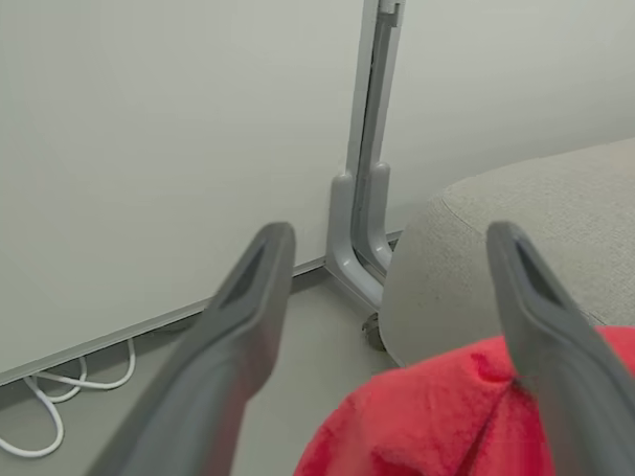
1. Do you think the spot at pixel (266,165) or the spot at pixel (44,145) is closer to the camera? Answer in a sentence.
Between the spot at pixel (266,165) and the spot at pixel (44,145), the one more in the foreground is the spot at pixel (44,145).
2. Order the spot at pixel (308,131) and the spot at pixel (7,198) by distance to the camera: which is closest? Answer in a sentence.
Out of the spot at pixel (308,131) and the spot at pixel (7,198), closest to the camera is the spot at pixel (7,198).
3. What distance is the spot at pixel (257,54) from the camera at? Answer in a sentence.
The camera sees the spot at pixel (257,54) at a depth of 64.4 centimetres.
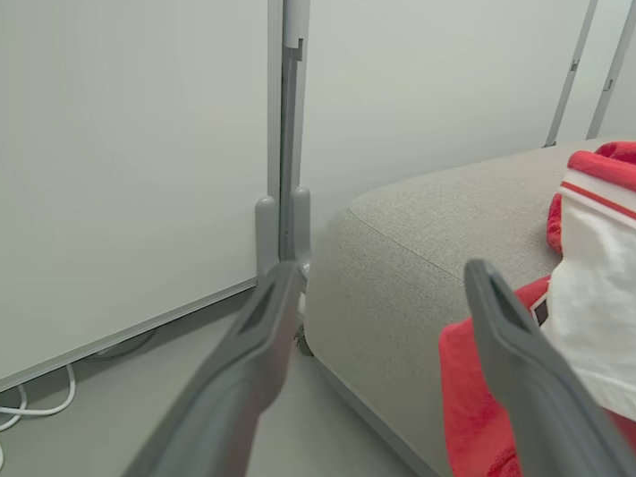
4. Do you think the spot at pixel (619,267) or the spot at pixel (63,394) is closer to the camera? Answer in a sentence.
Between the spot at pixel (619,267) and the spot at pixel (63,394), the one more in the foreground is the spot at pixel (619,267).
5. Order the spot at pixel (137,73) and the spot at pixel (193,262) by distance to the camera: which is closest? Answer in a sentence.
Out of the spot at pixel (137,73) and the spot at pixel (193,262), closest to the camera is the spot at pixel (137,73).
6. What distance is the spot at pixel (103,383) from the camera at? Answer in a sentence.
The camera sees the spot at pixel (103,383) at a depth of 74.2 centimetres.
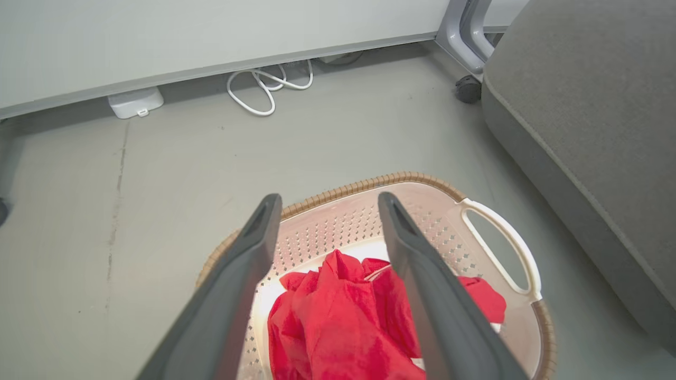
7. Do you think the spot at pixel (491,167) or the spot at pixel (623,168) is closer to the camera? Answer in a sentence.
Between the spot at pixel (491,167) and the spot at pixel (623,168), the one more in the foreground is the spot at pixel (623,168).
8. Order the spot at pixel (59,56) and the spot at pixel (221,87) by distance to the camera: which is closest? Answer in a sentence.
Out of the spot at pixel (59,56) and the spot at pixel (221,87), closest to the camera is the spot at pixel (59,56).
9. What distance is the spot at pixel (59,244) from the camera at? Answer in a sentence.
The camera sees the spot at pixel (59,244) at a depth of 37.0 centimetres.
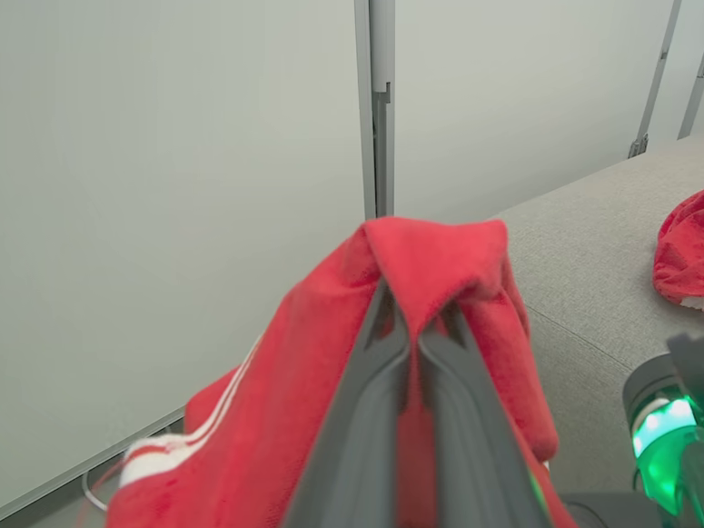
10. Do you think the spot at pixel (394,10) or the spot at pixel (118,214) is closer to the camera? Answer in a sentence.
Between the spot at pixel (394,10) and the spot at pixel (118,214), the one more in the foreground is the spot at pixel (118,214).
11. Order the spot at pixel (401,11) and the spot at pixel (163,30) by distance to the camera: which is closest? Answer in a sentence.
Out of the spot at pixel (401,11) and the spot at pixel (163,30), closest to the camera is the spot at pixel (163,30).
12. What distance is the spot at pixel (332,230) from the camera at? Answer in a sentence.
The camera sees the spot at pixel (332,230) at a depth of 77.9 centimetres.
